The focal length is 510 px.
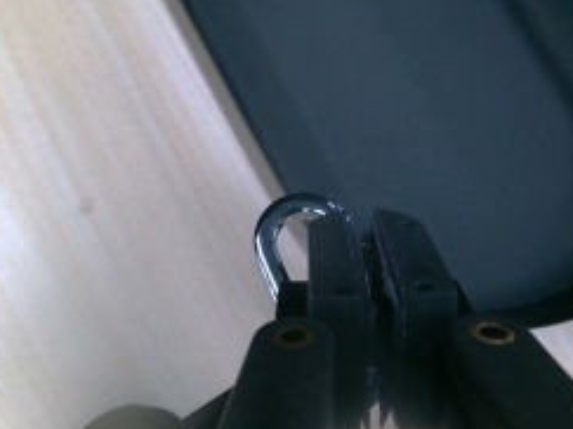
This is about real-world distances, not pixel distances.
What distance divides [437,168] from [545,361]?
0.136 m

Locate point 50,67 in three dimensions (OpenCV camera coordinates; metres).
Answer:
(-0.089, -0.056, 0.199)

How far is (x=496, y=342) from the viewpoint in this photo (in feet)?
0.226

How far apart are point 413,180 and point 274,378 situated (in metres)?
0.143

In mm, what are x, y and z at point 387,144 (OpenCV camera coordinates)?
(39, -26, 194)

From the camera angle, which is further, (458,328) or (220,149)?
(220,149)

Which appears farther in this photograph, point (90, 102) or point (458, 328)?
point (90, 102)

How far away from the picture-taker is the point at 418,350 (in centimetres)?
7.7

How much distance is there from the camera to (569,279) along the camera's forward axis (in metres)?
0.189

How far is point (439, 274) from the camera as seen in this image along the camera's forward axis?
0.082 metres

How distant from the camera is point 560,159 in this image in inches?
7.50

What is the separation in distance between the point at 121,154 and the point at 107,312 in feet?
0.196

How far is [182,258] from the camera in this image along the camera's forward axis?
0.196 m

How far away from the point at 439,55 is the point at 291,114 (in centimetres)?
6.1

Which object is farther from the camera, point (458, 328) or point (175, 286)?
point (175, 286)

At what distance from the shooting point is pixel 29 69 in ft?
0.653

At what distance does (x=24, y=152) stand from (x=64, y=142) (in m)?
0.016

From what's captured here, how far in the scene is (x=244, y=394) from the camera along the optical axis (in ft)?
0.200

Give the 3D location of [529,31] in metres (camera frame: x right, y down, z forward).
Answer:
(0.093, -0.070, 0.191)

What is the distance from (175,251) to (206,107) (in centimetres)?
5.5

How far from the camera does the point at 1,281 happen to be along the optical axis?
19.8 centimetres
